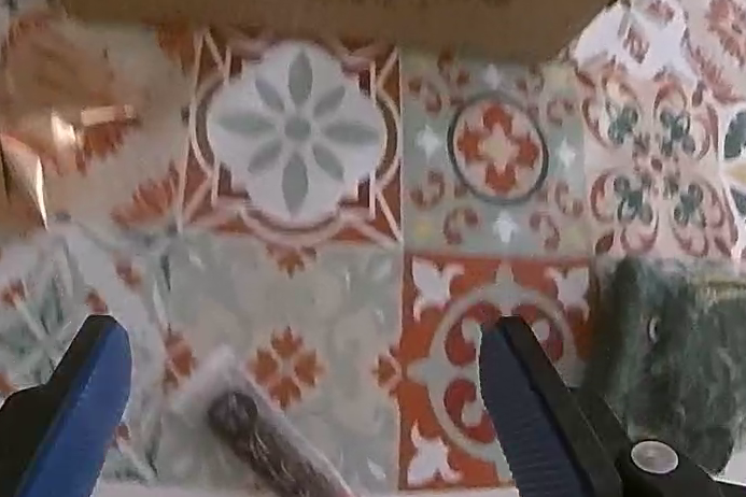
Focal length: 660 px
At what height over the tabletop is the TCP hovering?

0.125 metres

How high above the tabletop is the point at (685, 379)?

0.028 metres

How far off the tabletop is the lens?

0.258 metres

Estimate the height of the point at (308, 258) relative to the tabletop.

0.000 metres

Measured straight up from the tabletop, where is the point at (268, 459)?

0.016 metres

